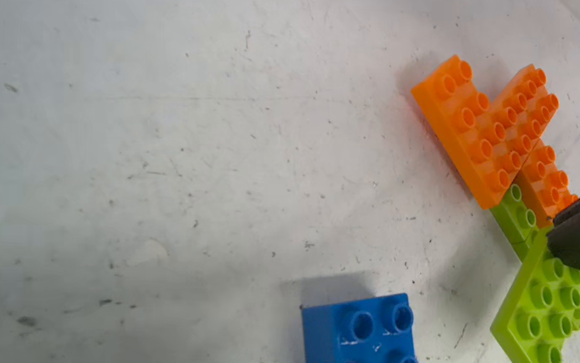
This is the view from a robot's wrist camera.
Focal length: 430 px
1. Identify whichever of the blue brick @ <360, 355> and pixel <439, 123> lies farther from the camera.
pixel <439, 123>
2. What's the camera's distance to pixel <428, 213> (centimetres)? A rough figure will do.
19 centimetres
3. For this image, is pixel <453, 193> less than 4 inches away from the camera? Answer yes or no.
no
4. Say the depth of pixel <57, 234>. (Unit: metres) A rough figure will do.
0.13 metres
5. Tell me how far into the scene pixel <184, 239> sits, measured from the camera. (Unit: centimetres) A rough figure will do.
14 centimetres
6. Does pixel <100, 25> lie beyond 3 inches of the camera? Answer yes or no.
yes
